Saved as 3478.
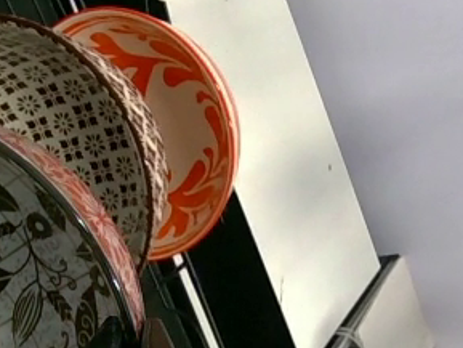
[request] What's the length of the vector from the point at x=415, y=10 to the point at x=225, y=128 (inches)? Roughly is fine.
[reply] 19
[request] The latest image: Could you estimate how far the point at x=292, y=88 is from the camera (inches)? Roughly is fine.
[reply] 26
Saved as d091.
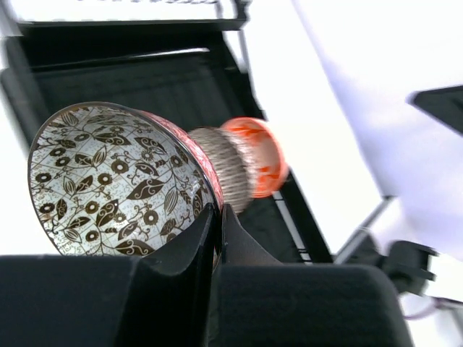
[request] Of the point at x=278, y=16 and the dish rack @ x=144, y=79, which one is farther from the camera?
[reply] point at x=278, y=16
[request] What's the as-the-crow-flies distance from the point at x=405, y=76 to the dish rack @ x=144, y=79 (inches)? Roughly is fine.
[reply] 23
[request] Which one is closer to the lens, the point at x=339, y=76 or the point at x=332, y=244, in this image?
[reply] point at x=332, y=244
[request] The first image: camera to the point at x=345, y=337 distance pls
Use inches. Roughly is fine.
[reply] 25
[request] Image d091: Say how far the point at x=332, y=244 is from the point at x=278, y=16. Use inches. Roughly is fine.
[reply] 22
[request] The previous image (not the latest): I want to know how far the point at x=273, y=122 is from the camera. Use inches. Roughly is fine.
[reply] 24
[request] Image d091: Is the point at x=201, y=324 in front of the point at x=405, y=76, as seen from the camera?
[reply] yes
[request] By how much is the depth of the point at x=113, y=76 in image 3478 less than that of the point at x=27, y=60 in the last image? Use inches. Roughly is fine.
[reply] 3
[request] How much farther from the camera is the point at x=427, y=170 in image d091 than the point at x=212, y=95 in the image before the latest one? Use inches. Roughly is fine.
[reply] 17
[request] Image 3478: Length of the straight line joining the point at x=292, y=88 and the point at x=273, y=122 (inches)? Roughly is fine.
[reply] 3
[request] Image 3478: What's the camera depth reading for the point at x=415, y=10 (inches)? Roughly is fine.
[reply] 27
